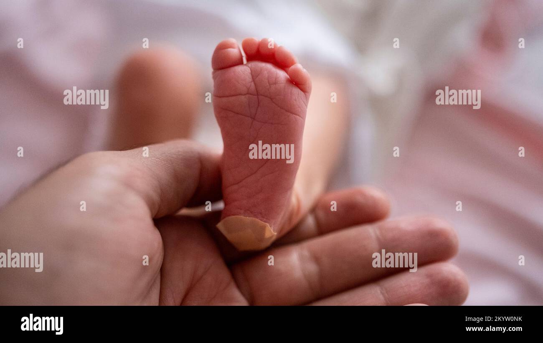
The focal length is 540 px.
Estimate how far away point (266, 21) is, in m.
0.276
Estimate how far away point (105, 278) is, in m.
0.156
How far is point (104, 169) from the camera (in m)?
0.165
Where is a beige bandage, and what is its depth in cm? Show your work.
Location: (247, 232)
Opposite edges: (216, 224), (274, 239)
Span in pixels = sqrt((274 - 216)^2 + (239 - 224)^2) = 60 px
Physical span ≈ 2.1 cm
Distance from the camera = focal length * physical span / span in pixels = 540 * 2.1 / 60 = 18.9 cm
